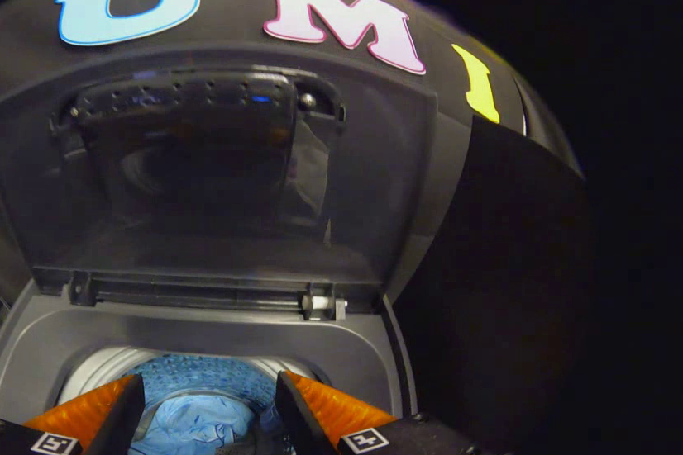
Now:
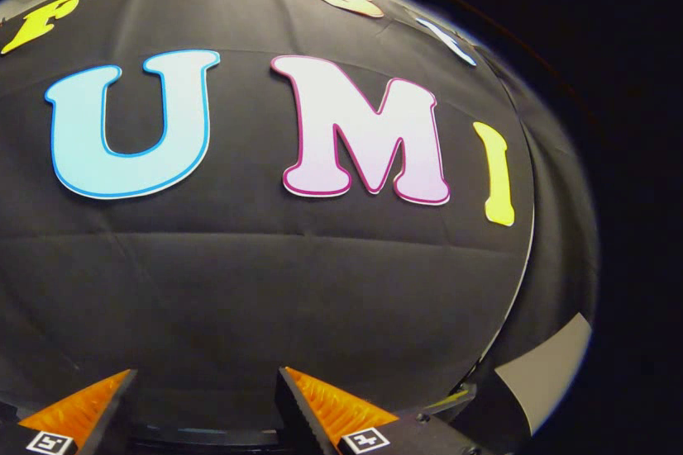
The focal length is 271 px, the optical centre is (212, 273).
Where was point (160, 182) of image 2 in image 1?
[153, 28]
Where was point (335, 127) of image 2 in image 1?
[309, 5]
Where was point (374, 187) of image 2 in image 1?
[349, 43]
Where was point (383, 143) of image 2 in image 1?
[355, 23]
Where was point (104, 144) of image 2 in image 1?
[107, 13]
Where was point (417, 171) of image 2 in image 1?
[389, 44]
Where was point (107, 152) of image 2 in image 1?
[109, 17]
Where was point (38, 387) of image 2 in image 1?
[24, 250]
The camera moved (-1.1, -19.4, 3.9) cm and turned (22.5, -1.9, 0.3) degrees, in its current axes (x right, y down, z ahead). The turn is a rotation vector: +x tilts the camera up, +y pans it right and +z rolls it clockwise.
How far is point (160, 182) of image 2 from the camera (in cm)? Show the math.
In image 1: (153, 28)
Lens distortion: too large to triangulate
Depth ≈ 40.0 cm
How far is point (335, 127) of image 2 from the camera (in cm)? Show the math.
In image 1: (309, 5)
Lens distortion: too large to triangulate
Depth ≈ 35.4 cm
